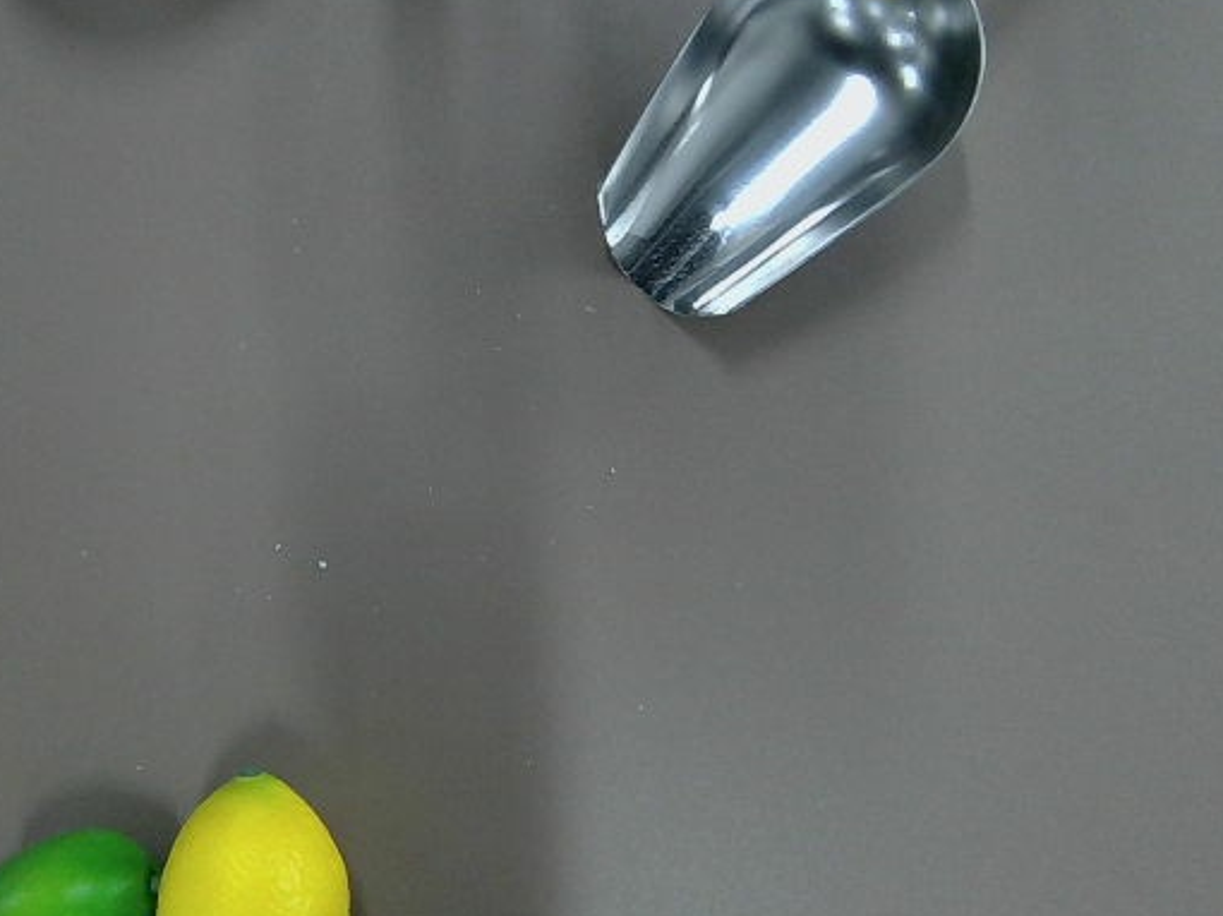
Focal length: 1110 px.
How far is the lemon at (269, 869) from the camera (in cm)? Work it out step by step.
Real size ≈ 6.1 cm
Endpoints: (164, 869), (344, 869)
Size in pixels = 344 − 164 = 180 px
Distance = focal length × real size / size in pixels = 1110 × 6.1 / 180 = 37.6 cm
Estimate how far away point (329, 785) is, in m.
0.425
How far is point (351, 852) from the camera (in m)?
0.420
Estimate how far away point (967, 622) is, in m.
0.396
